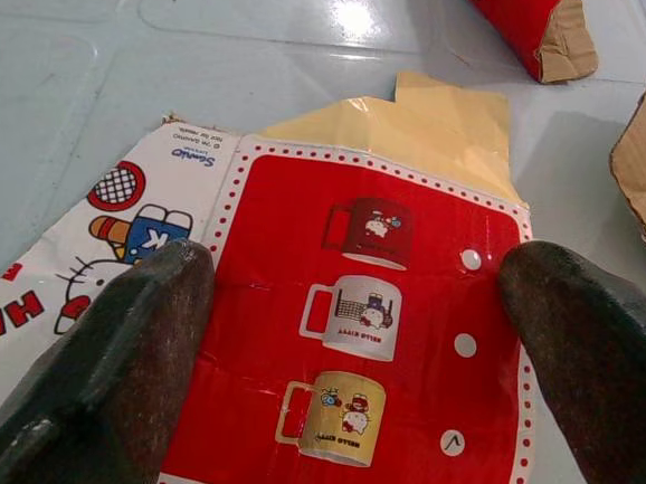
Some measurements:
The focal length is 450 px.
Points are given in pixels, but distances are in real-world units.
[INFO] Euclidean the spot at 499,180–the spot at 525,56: 64 millimetres.
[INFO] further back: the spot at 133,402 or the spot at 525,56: The spot at 525,56.
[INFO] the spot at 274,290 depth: 102 millimetres.
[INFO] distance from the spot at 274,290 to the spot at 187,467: 39 millimetres.
